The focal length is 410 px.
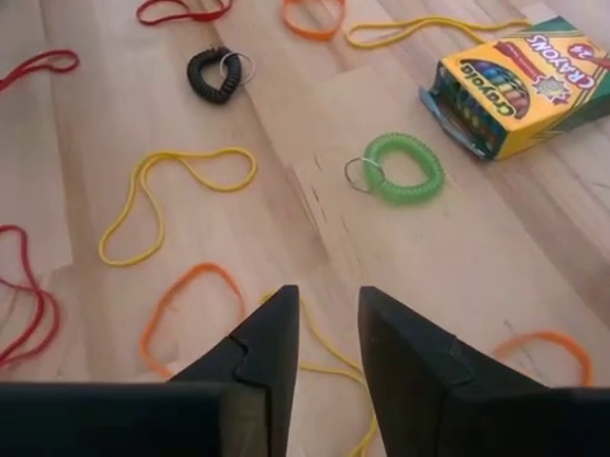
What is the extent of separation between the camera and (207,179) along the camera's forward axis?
263 millimetres

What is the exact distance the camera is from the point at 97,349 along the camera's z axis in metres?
0.21

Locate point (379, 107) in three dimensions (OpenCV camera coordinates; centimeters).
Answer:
(5.2, -8.5, 28.8)

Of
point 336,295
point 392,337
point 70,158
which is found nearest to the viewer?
point 392,337

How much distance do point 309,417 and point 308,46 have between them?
26.6cm

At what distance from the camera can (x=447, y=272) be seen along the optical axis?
225mm

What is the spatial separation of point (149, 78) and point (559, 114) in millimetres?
284

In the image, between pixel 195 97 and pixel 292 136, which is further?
pixel 195 97

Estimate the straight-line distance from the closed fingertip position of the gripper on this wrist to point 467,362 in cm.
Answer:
4.7

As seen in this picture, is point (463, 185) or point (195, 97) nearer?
point (463, 185)

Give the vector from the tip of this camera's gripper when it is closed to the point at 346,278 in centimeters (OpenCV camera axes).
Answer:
(1.4, 0.8, 11.7)

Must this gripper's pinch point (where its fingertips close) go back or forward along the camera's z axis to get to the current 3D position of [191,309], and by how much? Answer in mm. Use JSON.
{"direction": "forward", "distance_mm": 112}

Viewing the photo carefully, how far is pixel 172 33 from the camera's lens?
33.8 cm

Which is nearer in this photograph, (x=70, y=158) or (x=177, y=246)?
(x=177, y=246)

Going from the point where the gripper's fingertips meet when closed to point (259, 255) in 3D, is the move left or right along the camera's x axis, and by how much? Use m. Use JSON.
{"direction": "left", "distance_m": 0.034}

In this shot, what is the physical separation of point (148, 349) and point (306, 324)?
8.4 centimetres

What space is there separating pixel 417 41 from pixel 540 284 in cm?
20.6

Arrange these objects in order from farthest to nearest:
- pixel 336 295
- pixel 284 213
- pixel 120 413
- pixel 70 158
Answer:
pixel 70 158, pixel 284 213, pixel 336 295, pixel 120 413

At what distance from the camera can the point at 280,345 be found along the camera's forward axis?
71 mm

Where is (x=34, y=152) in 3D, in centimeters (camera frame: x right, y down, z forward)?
(-18.8, -5.3, 28.0)

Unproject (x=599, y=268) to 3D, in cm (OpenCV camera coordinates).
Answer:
(15.9, 2.2, 22.3)

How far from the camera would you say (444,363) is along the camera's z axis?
0.214 ft

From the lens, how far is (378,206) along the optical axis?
0.25 meters

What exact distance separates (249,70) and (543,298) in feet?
0.82

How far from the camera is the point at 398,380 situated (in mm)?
76

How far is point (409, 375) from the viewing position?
0.07 meters

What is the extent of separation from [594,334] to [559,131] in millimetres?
130
